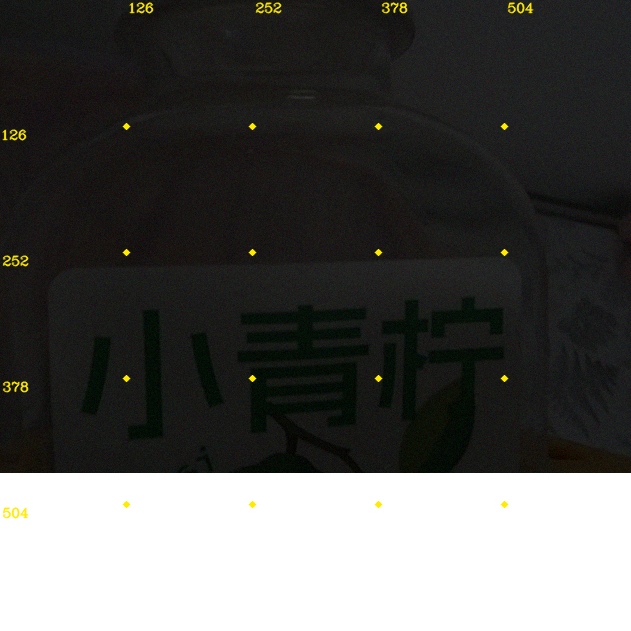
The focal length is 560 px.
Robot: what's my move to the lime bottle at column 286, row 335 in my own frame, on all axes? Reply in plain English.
The lime bottle at column 286, row 335 is 1 mm to the right, 38 mm up and 21 mm back.

